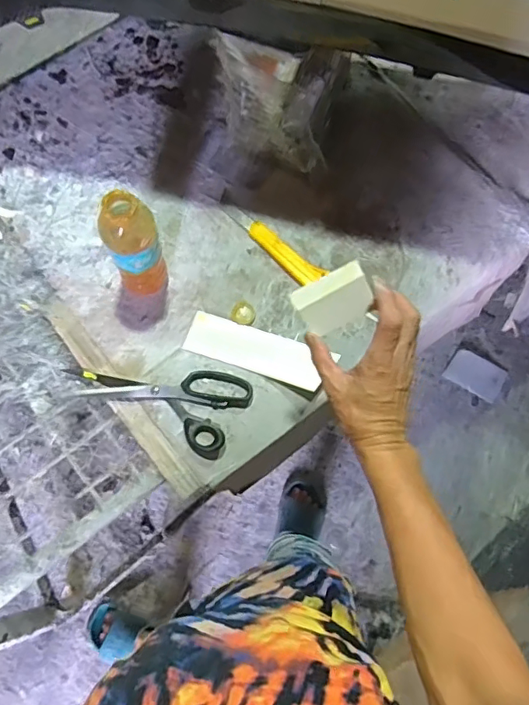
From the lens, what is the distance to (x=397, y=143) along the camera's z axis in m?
0.777

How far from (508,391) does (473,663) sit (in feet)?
3.788

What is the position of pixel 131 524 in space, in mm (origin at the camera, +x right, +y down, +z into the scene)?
(-341, 438, 1348)

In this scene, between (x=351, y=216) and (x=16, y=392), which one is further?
(x=351, y=216)

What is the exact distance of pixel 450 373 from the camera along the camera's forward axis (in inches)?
55.67

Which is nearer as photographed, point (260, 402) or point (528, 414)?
point (260, 402)

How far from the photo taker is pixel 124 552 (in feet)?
4.396

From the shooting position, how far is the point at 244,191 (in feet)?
2.492

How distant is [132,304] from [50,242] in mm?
148

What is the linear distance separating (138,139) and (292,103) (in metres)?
0.268

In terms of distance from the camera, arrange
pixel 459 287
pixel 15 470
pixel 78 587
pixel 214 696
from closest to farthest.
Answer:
pixel 214 696 < pixel 15 470 < pixel 459 287 < pixel 78 587

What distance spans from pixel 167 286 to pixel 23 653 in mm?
1114

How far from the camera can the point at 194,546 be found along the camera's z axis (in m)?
1.349

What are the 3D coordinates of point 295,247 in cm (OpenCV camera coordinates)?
(4.3, -14.6, 73.8)

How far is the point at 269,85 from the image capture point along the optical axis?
1.903 feet

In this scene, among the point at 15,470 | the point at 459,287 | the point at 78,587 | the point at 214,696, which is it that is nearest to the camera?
the point at 214,696

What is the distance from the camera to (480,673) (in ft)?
1.178

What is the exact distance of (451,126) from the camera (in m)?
0.783

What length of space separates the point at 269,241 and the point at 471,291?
300 mm

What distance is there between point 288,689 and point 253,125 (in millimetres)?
550

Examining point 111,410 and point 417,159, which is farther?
point 417,159

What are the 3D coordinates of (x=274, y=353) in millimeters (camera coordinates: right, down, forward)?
(13, 2, 696)

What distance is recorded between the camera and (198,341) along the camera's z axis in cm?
69.8
